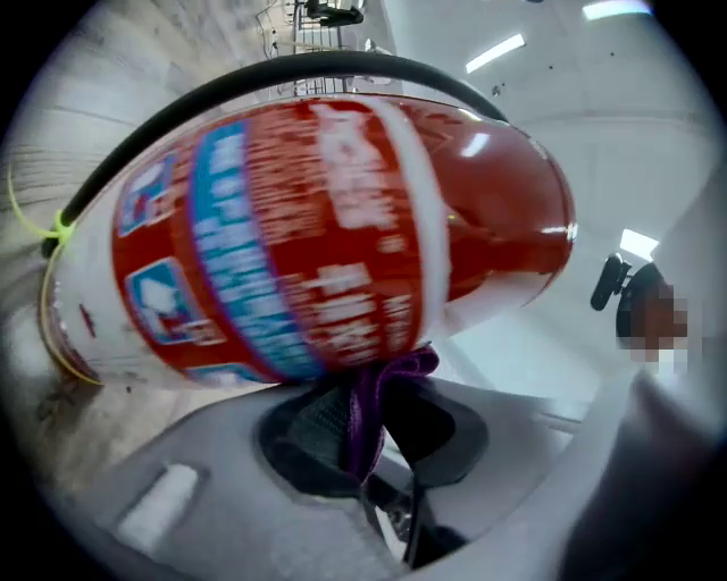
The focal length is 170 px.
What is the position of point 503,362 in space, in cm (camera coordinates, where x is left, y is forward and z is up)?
(-158.6, 156.9, -89.3)

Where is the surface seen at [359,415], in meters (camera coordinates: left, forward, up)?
(0.004, 0.090, -0.080)

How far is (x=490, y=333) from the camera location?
2016 mm

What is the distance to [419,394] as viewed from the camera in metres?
0.073

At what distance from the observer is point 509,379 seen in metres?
1.368

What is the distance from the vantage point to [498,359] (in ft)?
5.359

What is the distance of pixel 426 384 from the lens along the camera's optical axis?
0.081m

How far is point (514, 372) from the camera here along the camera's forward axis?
4.641 feet

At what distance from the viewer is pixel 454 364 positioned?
1.730 metres

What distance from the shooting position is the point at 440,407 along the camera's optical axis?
0.198 ft

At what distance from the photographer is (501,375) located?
1445mm
